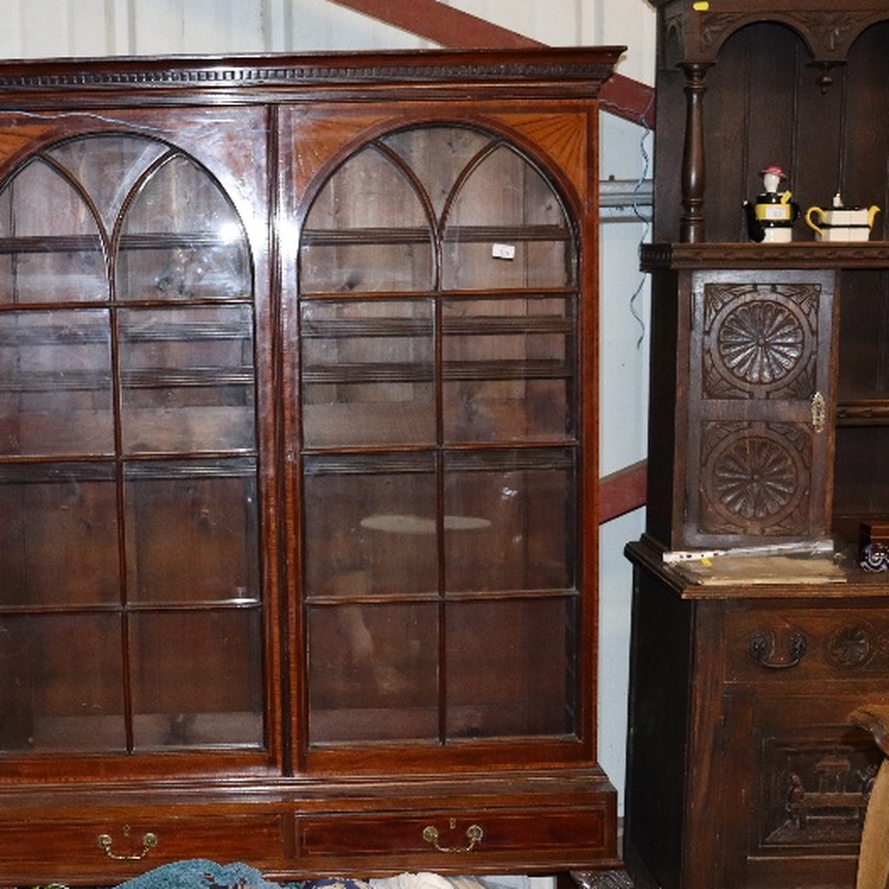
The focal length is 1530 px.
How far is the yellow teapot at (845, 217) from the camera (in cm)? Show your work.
Edges: (804, 215), (878, 215)
Actual span ≈ 15.6 cm
Span in pixels = 878 − 804 = 74 px
Distance from the camera = focal length × actual span / span in pixels = 1530 × 15.6 / 74 = 322.5 cm
